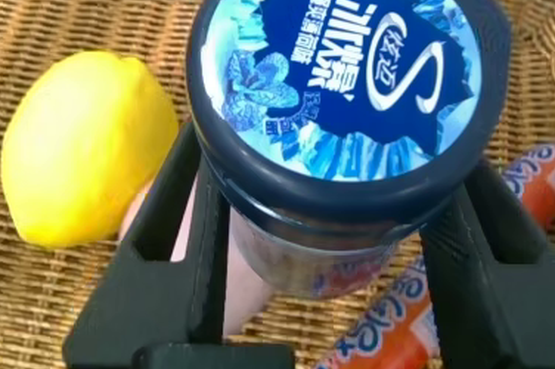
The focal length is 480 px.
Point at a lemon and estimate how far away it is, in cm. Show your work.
Location: (90, 133)
Edge pixels: (22, 237), (138, 60)
Size in pixels = sqrt((138 - 22)**2 + (237 - 60)**2) = 212 px
Real size ~ 8.4 cm
Depth = focal length * real size / size in pixels = 480 * 8.4 / 212 = 19.0 cm
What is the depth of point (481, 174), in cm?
8.9
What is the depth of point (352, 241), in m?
0.068
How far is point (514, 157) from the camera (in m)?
0.248
